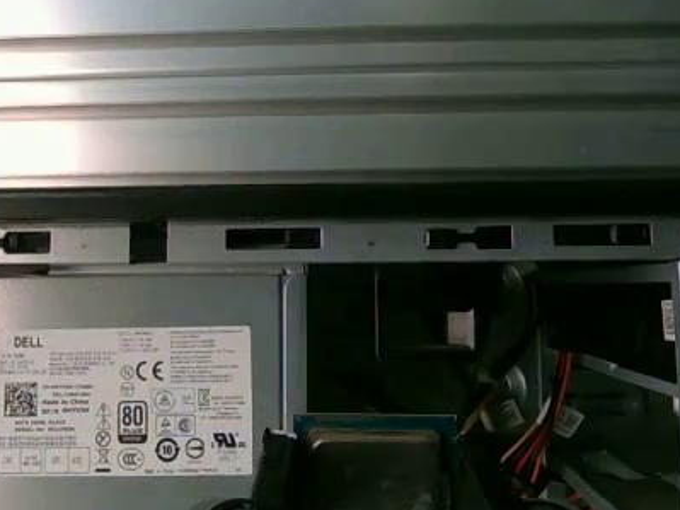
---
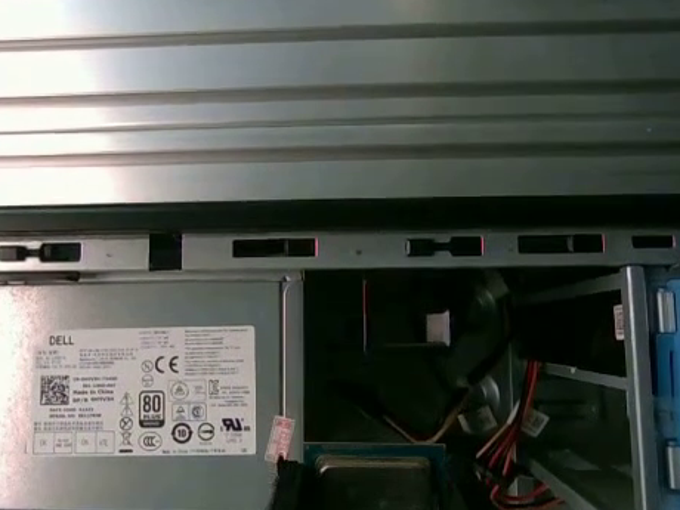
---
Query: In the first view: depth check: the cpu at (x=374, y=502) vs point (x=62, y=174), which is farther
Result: Point (x=62, y=174)
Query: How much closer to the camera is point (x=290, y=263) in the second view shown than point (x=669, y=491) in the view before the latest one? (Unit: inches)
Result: 2.9in
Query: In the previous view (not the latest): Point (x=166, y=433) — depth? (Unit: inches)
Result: 7.8in
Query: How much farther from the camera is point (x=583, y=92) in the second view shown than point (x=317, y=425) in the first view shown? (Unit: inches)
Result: 8.2in
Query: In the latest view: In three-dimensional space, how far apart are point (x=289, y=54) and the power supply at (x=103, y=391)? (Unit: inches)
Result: 10.1in
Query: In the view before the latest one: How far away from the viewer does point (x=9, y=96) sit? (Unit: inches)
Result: 14.6in
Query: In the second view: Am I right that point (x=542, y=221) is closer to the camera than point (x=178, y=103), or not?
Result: Yes
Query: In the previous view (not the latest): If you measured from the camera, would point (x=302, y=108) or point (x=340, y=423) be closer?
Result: Point (x=340, y=423)
